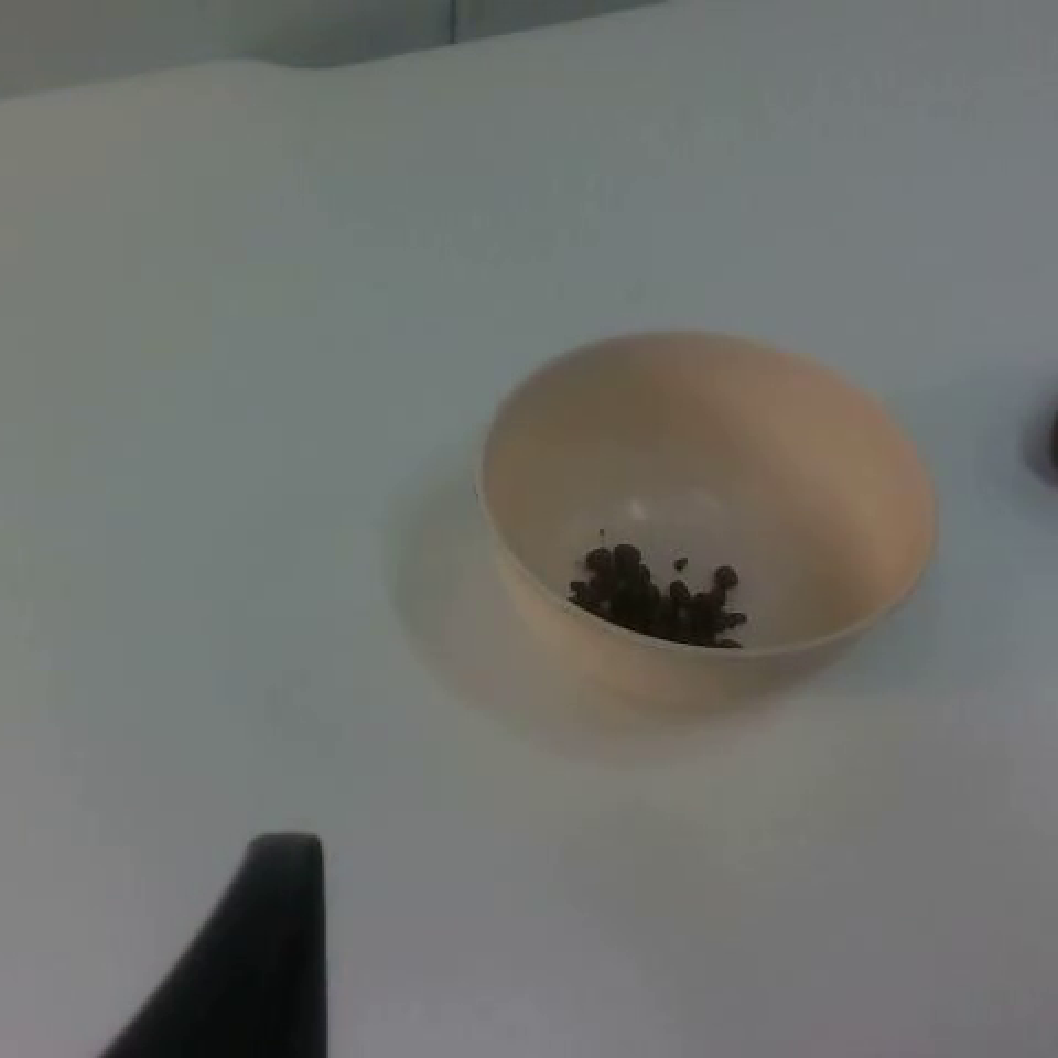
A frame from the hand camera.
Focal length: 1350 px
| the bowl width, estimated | 15 centimeters. |
